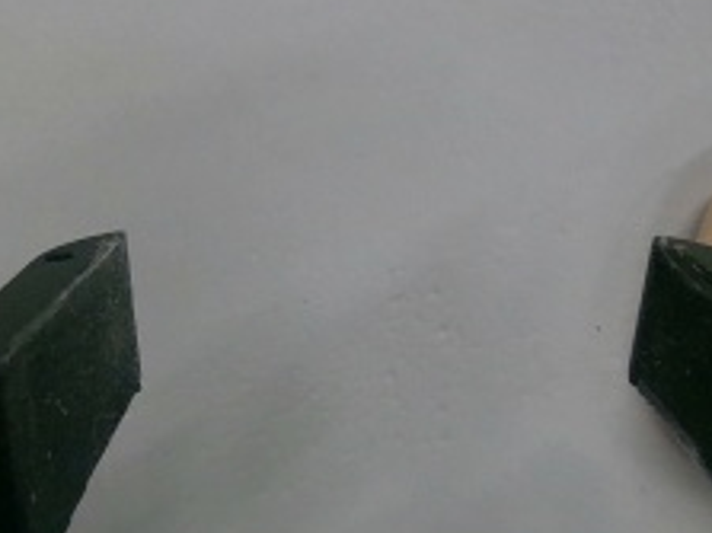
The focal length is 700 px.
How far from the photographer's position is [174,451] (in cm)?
13.5

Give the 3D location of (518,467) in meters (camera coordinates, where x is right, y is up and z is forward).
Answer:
(0.034, -0.042, 0.145)

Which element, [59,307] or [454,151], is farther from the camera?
[454,151]

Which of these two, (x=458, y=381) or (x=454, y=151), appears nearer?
(x=458, y=381)

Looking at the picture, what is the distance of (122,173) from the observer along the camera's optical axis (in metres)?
0.161

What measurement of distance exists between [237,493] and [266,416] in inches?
0.64

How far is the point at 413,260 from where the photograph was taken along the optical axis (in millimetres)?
163

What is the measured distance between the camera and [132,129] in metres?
0.167

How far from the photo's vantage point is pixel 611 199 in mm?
180

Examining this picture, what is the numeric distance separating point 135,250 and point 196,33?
0.213 feet

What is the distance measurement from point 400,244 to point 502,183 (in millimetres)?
33

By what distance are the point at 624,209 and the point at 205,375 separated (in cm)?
11.3

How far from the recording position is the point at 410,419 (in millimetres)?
146

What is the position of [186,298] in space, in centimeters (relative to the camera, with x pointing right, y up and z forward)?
(-3.7, -0.7, 15.0)

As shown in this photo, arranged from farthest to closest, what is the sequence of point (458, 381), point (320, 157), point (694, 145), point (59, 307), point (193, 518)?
1. point (694, 145)
2. point (320, 157)
3. point (458, 381)
4. point (193, 518)
5. point (59, 307)

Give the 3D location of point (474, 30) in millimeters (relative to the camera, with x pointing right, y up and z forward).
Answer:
(33, 67, 199)

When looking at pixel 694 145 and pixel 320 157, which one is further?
pixel 694 145

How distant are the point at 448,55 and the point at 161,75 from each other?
7.7cm

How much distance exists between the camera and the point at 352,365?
14.9 cm

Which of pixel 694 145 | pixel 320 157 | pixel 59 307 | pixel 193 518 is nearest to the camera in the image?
pixel 59 307

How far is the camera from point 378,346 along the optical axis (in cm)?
15.2

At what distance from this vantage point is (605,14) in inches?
8.29
